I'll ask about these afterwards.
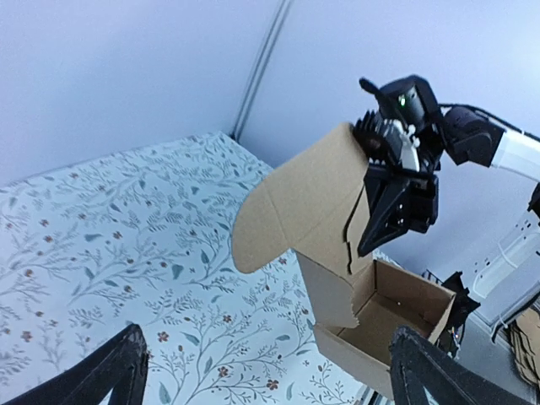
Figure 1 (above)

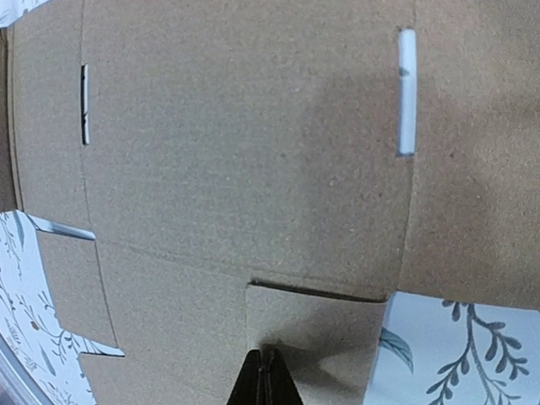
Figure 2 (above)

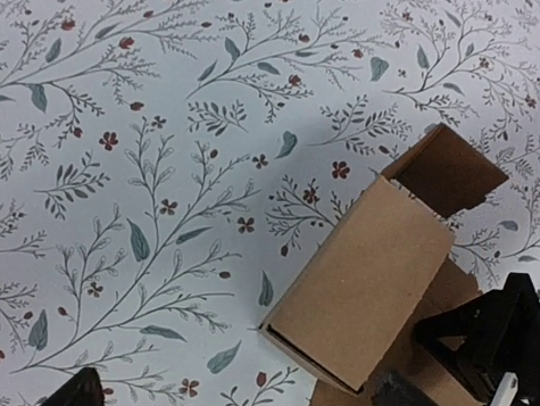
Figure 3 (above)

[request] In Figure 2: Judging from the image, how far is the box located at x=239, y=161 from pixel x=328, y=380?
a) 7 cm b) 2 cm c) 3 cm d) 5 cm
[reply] a) 7 cm
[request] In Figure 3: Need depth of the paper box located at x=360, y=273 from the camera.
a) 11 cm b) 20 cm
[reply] b) 20 cm
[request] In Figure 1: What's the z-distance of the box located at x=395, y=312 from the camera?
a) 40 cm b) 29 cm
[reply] b) 29 cm
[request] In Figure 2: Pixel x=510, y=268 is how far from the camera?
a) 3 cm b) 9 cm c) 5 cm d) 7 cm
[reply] d) 7 cm
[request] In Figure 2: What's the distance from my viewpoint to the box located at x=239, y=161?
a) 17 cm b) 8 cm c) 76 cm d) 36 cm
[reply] b) 8 cm
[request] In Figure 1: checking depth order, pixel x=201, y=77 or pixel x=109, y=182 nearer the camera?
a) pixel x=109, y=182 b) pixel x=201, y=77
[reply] a) pixel x=109, y=182
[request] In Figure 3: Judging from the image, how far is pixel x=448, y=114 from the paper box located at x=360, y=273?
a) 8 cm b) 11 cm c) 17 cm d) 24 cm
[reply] d) 24 cm
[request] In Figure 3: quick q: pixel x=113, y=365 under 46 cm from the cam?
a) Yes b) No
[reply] a) Yes
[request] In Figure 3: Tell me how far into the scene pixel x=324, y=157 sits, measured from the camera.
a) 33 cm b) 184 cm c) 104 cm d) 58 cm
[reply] a) 33 cm
